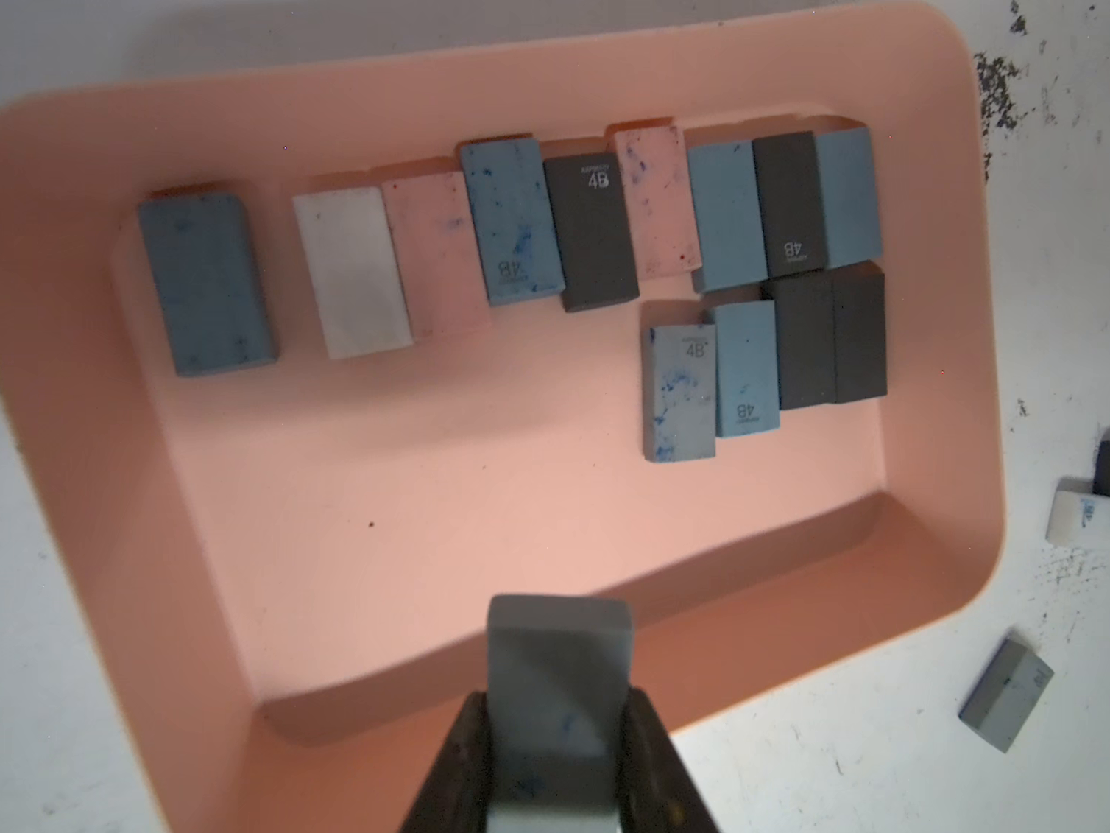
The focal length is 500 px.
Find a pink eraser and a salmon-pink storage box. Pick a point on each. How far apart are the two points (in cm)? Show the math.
Pink eraser: at (651, 152), depth ≈ 16.3 cm
Salmon-pink storage box: at (298, 513), depth ≈ 15.8 cm
Offset across the image ≈ 15.8 cm
Depth offset = 16.3 − 15.8 = 0.5 cm
Straight-line distance = √(offset across the image² + depth offset²) = √(15.8² + 0.5²) = 15.8 cm
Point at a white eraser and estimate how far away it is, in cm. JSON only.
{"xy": [1093, 523], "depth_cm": 23.4}
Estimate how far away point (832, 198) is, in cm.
18.1
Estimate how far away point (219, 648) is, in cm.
15.2
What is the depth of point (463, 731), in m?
0.082
